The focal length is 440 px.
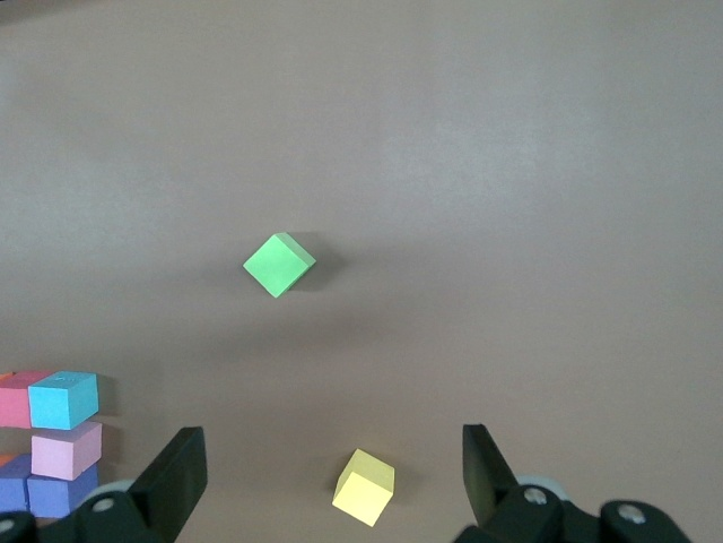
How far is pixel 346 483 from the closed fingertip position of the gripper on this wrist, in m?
0.482

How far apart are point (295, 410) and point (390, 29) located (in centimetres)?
53.3

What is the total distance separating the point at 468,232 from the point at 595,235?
165mm

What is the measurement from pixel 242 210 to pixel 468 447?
52.2 centimetres

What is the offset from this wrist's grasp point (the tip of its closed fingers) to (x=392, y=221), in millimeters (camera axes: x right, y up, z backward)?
(49, 129, -423)

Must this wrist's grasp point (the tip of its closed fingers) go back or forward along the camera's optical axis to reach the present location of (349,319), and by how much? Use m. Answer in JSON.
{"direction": "forward", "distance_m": 0.449}

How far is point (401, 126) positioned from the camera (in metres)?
0.567

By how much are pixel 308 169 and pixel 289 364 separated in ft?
0.908

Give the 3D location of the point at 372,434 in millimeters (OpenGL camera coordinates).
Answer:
(12, -235, -635)

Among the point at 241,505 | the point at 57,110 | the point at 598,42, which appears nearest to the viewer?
the point at 598,42

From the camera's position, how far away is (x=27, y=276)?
2.120 ft

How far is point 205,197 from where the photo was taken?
60.5cm

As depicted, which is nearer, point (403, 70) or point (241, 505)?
point (403, 70)

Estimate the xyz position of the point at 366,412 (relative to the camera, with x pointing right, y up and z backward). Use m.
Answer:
(0.003, -0.201, -0.631)

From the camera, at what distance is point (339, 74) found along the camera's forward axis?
1.850 feet

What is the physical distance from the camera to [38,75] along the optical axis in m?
0.601

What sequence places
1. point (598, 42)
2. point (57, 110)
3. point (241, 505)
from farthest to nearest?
point (241, 505), point (57, 110), point (598, 42)

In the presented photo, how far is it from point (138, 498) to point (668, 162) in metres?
0.649

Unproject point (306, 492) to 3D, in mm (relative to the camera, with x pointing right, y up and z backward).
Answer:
(-87, -332, -658)

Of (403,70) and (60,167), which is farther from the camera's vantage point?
(60,167)

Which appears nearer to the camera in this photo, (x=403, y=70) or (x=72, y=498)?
(x=403, y=70)

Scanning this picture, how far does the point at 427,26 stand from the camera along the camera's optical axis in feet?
1.790

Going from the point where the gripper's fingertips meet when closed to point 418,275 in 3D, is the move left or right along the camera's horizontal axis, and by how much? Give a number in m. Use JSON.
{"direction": "right", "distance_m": 0.084}

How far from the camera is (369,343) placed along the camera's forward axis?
2.017 ft

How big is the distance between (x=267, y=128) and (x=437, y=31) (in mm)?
251

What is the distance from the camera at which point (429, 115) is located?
0.562 metres

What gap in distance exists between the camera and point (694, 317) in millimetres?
570
